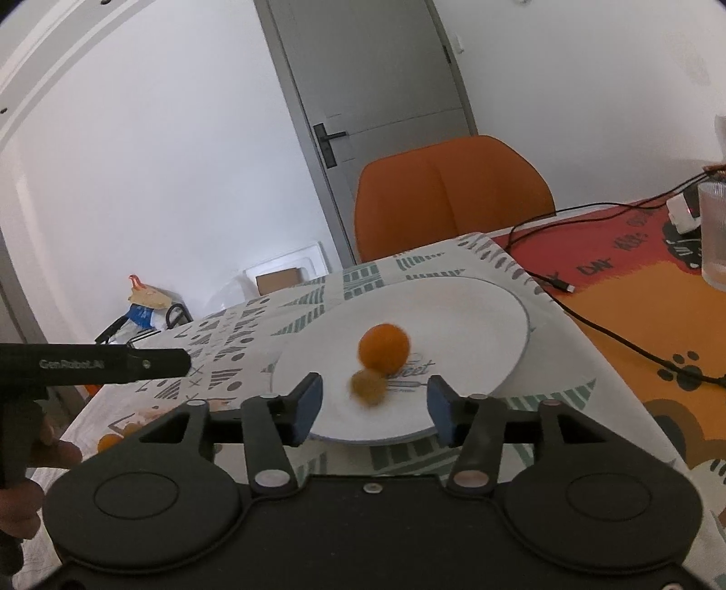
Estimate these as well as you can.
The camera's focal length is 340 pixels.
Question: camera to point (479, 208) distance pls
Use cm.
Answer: 76.5 cm.

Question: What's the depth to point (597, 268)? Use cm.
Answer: 33.2 cm.

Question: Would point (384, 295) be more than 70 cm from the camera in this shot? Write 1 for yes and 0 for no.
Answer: 0

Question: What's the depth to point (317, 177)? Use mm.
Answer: 1617 mm.

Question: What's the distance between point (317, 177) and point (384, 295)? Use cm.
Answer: 143.8 cm.

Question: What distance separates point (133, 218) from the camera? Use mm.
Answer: 1617 mm.

